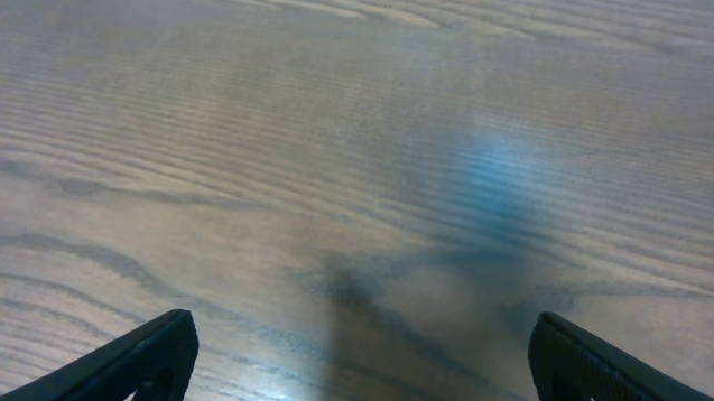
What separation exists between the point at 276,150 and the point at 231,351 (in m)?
0.127

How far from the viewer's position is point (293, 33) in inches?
11.79

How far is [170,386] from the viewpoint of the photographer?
3.38 inches

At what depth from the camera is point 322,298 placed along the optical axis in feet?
0.664

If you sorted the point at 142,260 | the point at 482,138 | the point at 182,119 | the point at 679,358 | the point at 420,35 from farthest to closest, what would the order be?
the point at 420,35, the point at 182,119, the point at 482,138, the point at 142,260, the point at 679,358

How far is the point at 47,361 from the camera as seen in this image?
0.647 ft

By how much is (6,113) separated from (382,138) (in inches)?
11.47

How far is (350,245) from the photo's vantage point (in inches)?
8.45

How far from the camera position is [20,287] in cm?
21.7

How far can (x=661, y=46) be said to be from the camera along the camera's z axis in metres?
0.268

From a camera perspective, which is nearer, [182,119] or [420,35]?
[182,119]

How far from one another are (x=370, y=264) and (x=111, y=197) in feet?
0.583

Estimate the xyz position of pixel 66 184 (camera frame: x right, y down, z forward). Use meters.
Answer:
(-0.199, -0.011, 0.248)

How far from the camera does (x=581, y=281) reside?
7.74 inches

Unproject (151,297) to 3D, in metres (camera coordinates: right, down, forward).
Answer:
(-0.118, 0.056, 0.209)

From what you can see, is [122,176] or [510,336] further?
[122,176]

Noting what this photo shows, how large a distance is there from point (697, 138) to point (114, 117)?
40.4cm

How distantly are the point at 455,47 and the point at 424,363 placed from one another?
0.744 feet

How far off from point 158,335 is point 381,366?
0.131 metres

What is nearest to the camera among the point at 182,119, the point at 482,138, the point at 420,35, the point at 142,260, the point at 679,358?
the point at 679,358

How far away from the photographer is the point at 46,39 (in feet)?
1.035

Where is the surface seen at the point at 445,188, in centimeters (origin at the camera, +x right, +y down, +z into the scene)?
(5.5, -0.7, 22.7)

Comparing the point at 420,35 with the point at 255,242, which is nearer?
the point at 255,242
